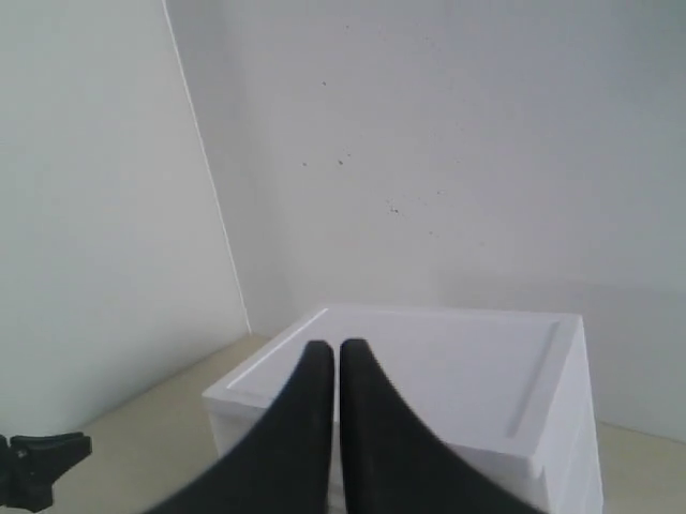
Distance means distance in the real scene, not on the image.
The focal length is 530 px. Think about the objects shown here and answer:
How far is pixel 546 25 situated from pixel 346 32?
13.62 inches

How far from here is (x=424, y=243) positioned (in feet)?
3.066

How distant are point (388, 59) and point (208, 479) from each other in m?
0.876

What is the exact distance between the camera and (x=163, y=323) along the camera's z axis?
117.3 cm

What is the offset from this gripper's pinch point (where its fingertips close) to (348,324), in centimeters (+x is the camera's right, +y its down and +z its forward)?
(1.0, 9.0, 58.6)

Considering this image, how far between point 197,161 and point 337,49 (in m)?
0.480

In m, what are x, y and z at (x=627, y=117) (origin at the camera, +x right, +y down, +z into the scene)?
(0.355, -0.145, 0.663)

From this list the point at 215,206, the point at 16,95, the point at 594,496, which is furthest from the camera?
the point at 215,206

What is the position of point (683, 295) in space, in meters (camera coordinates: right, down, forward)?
(0.433, 0.078, 0.676)

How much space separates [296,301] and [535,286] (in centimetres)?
57.1

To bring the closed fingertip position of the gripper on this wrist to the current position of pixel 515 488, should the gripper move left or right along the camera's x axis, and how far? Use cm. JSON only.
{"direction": "right", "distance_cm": 13.2}

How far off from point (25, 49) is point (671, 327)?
3.701 feet

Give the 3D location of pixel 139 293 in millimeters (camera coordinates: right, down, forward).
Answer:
(-429, 128, 1130)

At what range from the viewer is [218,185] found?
1.272 meters

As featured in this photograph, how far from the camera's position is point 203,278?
1.256 meters

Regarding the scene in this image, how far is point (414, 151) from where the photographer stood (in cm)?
89.5

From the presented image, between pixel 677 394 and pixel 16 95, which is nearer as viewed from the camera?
pixel 677 394

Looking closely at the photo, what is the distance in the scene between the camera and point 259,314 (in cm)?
131.4

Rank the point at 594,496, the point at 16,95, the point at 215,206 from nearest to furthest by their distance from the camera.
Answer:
the point at 594,496 < the point at 16,95 < the point at 215,206

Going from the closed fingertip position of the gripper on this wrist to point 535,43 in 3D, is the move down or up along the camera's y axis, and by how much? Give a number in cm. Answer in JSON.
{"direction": "up", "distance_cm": 28.6}

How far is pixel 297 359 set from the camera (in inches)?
24.70

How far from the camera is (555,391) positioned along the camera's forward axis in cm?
46.7

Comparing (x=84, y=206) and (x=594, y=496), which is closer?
(x=594, y=496)

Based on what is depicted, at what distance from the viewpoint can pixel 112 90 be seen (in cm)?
108.3

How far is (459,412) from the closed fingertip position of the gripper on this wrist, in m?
0.387

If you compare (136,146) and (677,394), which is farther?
(136,146)

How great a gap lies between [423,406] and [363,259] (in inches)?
22.18
